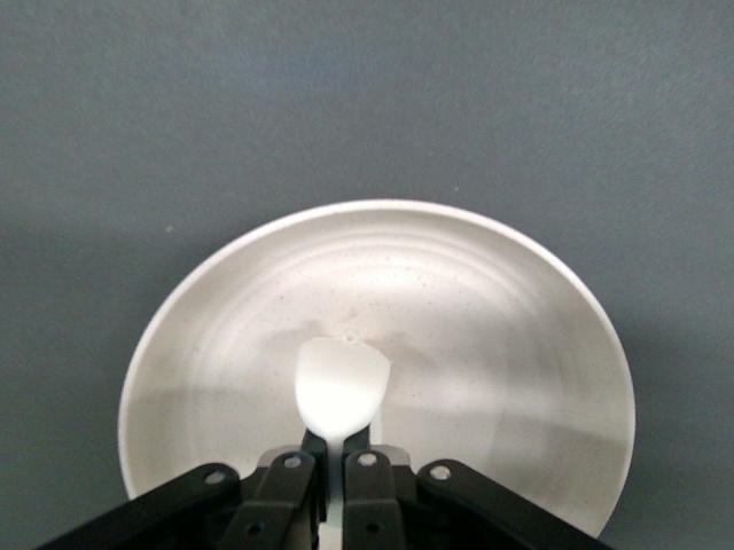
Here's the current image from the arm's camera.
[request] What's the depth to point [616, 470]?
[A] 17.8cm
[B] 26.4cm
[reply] [A]
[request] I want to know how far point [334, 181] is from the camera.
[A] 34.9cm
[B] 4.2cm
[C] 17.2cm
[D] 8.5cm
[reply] [C]
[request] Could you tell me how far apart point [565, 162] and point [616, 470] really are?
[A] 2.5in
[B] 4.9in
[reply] [B]
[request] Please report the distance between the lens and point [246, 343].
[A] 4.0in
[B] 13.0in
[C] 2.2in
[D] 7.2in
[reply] [D]
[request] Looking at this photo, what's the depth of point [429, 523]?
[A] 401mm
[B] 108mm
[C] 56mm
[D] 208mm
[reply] [B]
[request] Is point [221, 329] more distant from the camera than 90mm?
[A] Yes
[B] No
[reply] [A]
